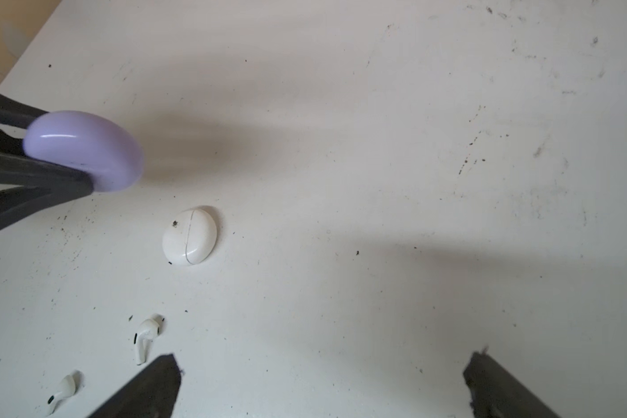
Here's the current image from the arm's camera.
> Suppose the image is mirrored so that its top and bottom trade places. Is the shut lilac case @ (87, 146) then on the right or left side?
left
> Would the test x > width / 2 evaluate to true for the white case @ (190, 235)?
no
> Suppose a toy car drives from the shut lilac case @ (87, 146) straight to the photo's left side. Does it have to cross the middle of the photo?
no
